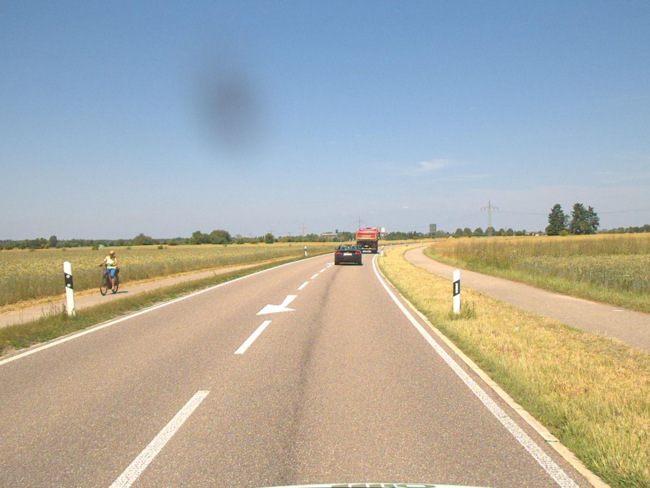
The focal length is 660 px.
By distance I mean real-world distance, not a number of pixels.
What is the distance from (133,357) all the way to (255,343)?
1.82 metres

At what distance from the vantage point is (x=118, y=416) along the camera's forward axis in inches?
228

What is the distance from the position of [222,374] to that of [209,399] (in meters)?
1.20

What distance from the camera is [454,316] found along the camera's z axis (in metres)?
12.4

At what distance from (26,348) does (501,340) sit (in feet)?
22.5

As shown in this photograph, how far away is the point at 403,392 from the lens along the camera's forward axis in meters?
6.68

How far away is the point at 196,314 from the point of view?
13675 millimetres

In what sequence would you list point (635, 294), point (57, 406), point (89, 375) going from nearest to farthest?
1. point (57, 406)
2. point (89, 375)
3. point (635, 294)

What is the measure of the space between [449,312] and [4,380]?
26.1ft

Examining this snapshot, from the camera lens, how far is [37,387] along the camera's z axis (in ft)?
22.8

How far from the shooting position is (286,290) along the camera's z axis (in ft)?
65.0

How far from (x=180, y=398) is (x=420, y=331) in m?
5.78

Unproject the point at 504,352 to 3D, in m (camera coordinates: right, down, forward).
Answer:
(2.40, 1.38, 8.70)

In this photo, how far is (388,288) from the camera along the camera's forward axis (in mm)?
21062

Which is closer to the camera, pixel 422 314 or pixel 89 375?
pixel 89 375

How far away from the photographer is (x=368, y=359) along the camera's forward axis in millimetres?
8450

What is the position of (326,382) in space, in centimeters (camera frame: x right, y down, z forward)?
(2, 143, 715)

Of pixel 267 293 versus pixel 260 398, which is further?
pixel 267 293

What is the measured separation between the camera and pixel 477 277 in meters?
30.9

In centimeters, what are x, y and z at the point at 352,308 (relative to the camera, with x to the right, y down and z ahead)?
(64, 140, 1501)

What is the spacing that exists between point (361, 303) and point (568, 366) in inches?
340

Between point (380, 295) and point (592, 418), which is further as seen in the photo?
point (380, 295)

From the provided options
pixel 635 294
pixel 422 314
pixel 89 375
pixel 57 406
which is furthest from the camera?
pixel 635 294
